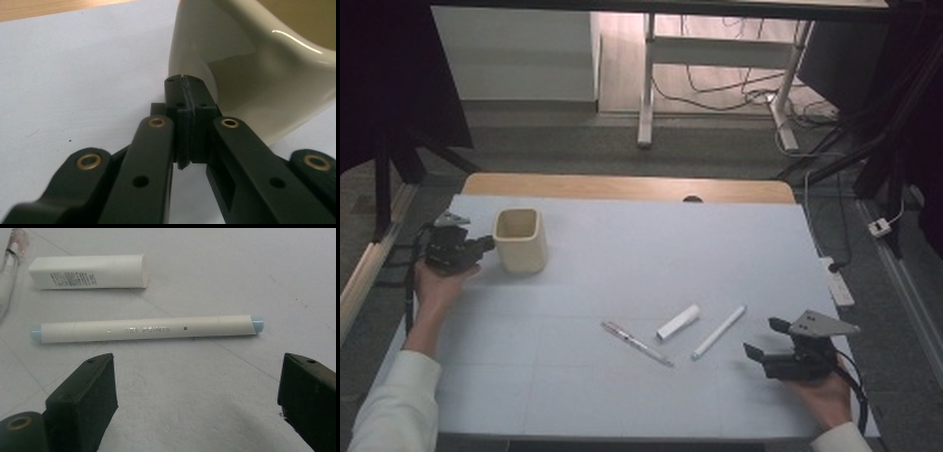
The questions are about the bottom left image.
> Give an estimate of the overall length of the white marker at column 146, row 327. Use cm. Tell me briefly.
Around 15 cm long.
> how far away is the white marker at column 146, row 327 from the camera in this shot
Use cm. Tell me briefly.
15 cm from the camera.
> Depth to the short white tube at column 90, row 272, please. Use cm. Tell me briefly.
Looks like 18 cm.
